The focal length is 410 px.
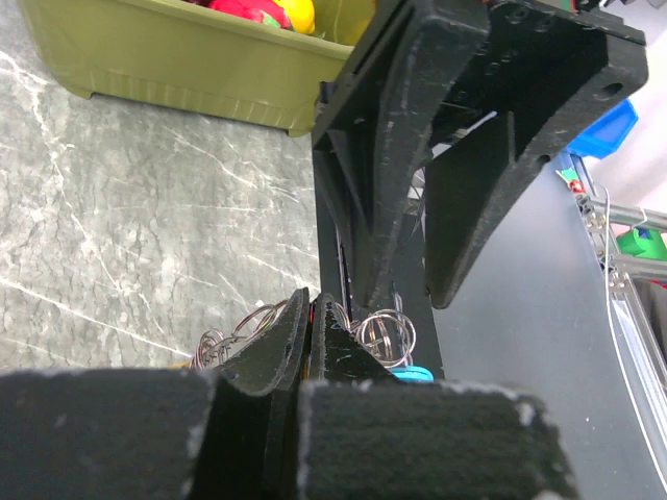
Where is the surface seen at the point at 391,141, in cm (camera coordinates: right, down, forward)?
(2.0, -3.7, 13.6)

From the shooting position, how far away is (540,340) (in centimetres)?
58.8

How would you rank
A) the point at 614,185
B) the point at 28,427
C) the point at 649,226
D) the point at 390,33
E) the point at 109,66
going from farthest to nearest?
the point at 614,185 > the point at 649,226 > the point at 109,66 > the point at 390,33 > the point at 28,427

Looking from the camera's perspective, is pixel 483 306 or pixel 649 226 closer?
pixel 483 306

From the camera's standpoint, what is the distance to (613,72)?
12.5 cm

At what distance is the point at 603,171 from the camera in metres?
1.420

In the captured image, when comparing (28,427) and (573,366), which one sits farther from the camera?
(573,366)

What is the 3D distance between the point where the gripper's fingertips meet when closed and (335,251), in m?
0.366

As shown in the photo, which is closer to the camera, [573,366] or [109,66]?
[109,66]

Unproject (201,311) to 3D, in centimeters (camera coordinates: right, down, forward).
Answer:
(-13.4, 6.1, 41.8)

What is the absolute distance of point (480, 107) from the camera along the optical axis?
0.543 feet

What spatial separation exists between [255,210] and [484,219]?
1.174 ft

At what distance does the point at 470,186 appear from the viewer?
7.01 inches

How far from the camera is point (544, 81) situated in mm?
145

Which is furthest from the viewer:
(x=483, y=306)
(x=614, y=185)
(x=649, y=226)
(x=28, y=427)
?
(x=614, y=185)

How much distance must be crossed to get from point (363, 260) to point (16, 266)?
36.1 cm

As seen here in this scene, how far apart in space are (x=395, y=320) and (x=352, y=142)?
0.346 metres

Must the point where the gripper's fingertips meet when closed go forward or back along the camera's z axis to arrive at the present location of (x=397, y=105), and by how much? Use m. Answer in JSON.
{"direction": "back", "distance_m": 0.021}

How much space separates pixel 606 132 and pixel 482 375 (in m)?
0.619

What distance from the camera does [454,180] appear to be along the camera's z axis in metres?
0.189

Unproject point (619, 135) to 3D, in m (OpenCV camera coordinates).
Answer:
(0.568, -0.231, 0.798)

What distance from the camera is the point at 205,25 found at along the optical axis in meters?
0.370

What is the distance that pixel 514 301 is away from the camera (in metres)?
0.598

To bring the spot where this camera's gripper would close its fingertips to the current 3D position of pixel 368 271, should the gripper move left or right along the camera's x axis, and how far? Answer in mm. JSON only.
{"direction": "right", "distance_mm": 21}

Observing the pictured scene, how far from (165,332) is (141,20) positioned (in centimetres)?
28.8

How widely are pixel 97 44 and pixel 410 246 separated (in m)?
0.419

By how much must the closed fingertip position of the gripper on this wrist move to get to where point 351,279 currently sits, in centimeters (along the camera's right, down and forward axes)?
(1.5, -0.6, 3.2)
